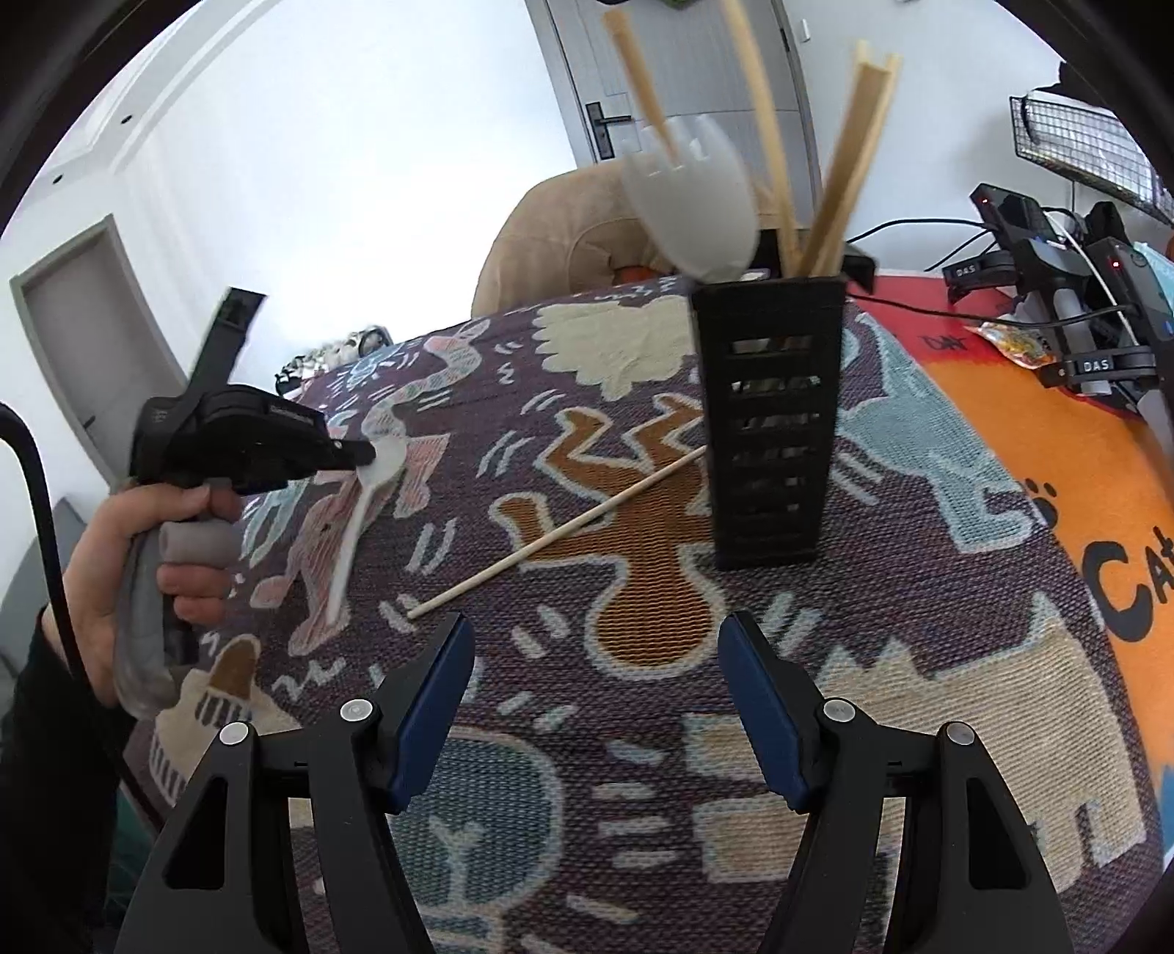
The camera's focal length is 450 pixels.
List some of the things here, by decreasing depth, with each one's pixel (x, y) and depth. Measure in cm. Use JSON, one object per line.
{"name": "beige chair", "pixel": [577, 230], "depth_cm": 62.6}
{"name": "black utensil holder", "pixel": [769, 351], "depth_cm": 11.8}
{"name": "white plastic fork", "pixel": [698, 206], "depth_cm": 8.7}

